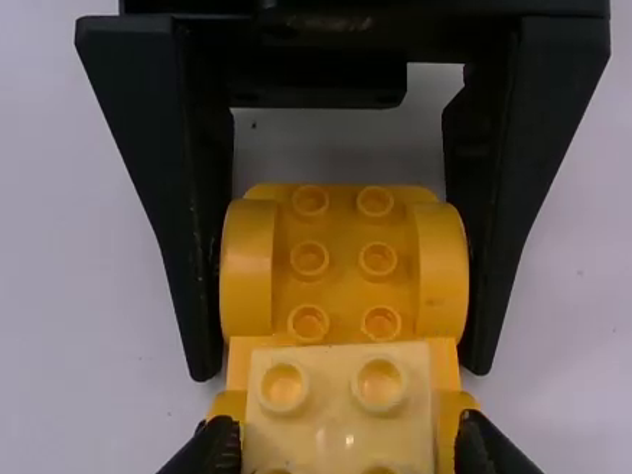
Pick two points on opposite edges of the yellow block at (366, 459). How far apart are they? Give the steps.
Real span: about 3.0 cm
Endpoints: (243, 459), (435, 459)
Span in pixels = 435 - 243 = 192 px
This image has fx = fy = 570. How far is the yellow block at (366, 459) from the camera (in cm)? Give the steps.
Distance from the camera = focal length * real span / span in pixels = 570 * 3.0 / 192 = 8.9 cm
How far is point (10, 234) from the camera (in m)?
0.160
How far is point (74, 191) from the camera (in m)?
0.168
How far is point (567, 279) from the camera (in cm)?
16.0
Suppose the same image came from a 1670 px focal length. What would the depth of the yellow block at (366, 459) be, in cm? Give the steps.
Distance from the camera = focal length * real span / span in pixels = 1670 * 3.0 / 192 = 26.1 cm
